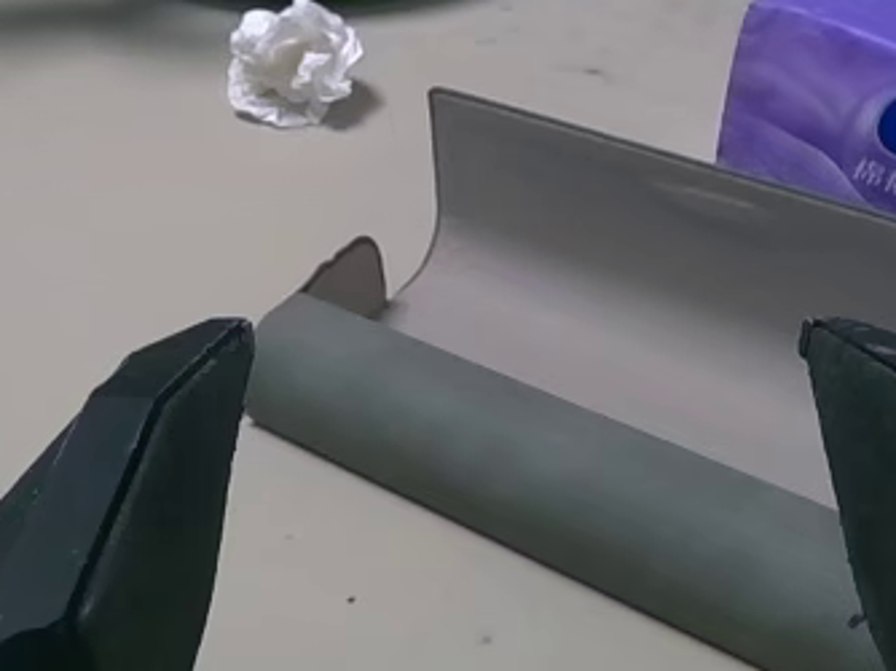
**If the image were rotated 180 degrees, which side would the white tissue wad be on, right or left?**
right

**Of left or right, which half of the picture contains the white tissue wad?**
left

